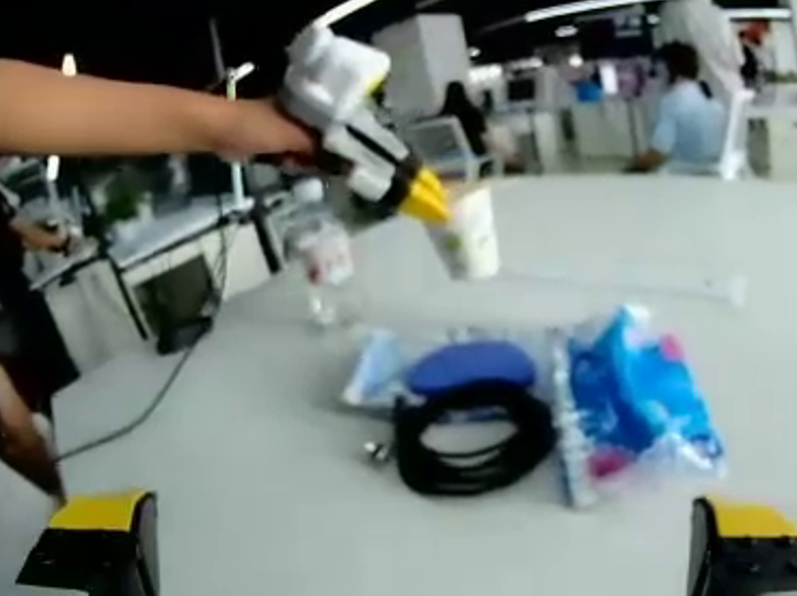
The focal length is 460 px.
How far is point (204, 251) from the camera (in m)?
1.919
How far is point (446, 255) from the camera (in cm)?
43.0
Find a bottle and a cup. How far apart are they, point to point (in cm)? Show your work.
Bottle: pixel (316, 238), depth ≈ 49.2 cm
Cup: pixel (465, 242), depth ≈ 41.5 cm
Gap across the image ≈ 15.6 cm
Depth gap = 49.2 - 41.5 = 7.7 cm
Straight-line distance = √(gap across the image² + depth gap²) = √(15.6² + 7.7²) = 17.4 cm
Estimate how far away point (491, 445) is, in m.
0.280
